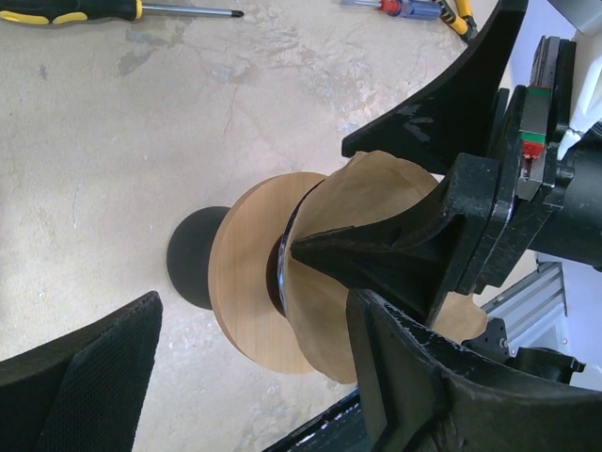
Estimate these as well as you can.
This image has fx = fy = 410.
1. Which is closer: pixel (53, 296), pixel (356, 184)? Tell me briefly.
That's pixel (356, 184).
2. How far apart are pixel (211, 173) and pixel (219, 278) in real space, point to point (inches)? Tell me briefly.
Just about 6.7 inches.
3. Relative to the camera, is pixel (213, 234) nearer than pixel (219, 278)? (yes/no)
no
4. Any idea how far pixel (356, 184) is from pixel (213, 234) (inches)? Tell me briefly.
It's about 7.4 inches.
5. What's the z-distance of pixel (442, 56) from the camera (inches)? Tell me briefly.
About 21.4 inches from the camera.
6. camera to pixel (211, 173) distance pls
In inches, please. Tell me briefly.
I'd say 14.1 inches.
